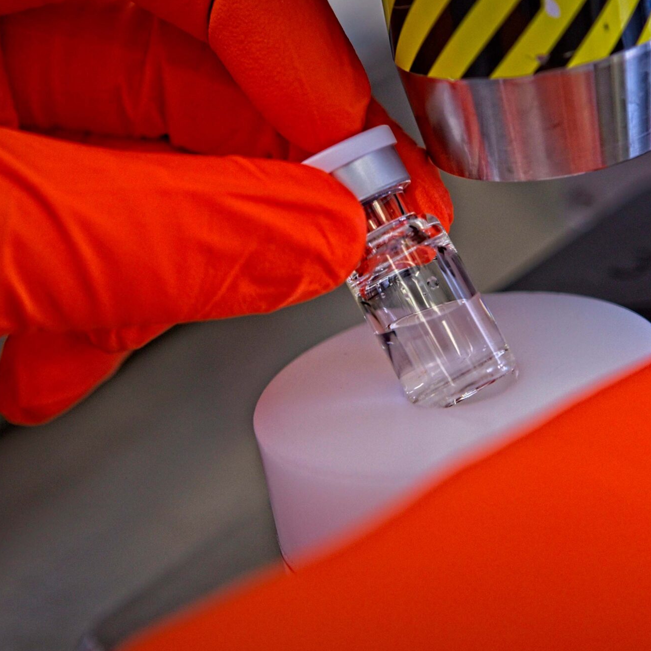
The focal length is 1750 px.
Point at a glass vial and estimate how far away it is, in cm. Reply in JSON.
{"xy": [415, 284], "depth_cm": 25.9}
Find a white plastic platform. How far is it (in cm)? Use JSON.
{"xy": [403, 441], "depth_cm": 23.5}
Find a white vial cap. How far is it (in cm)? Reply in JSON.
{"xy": [364, 163], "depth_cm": 24.5}
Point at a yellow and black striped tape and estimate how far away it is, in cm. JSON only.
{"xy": [540, 5], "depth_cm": 21.7}
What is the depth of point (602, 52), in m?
0.22
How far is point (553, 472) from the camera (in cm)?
20.7
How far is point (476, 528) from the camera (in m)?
0.20
